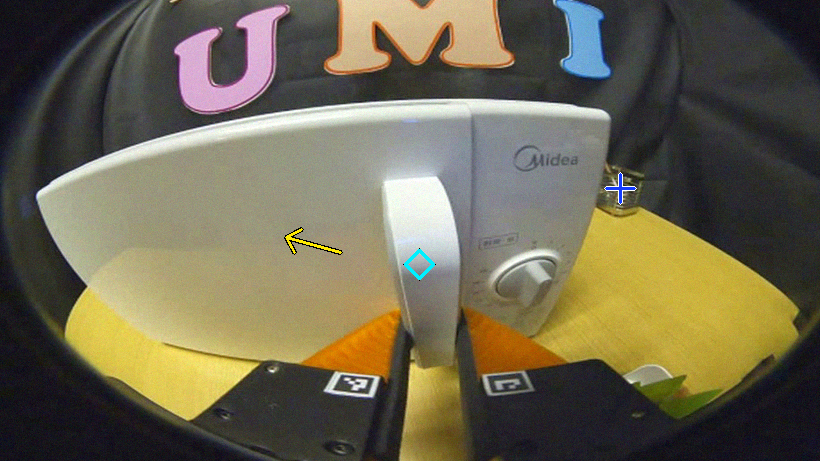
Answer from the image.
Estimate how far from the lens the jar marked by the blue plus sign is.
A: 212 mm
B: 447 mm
B: 447 mm
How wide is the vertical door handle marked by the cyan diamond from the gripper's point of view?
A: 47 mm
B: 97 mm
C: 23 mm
C: 23 mm
